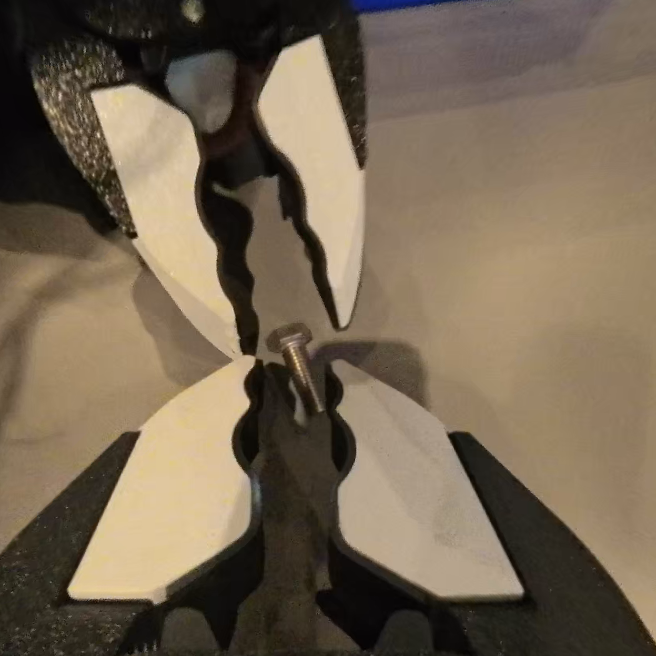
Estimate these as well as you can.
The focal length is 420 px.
The range from the camera to point <104, 526> is 65 millimeters.
The vector from point <240, 435> to point <346, 58> has a length of 126 millimeters.
Point <478, 230> and point <346, 58> differ in depth, and the closer of them is point <346, 58>.
Between point <552, 185> and point <240, 435>, the one more in the foreground is point <240, 435>.
The z-distance from the camera to point <572, 469> is 168 millimeters.
In camera coordinates, point <539, 10> has a depth of 304 millimeters.
Measured in 3D, the distance from point <552, 185> to point <572, 469> is 144 millimeters.
The estimated distance from point <539, 10> to point <478, 230> is 175 millimeters.
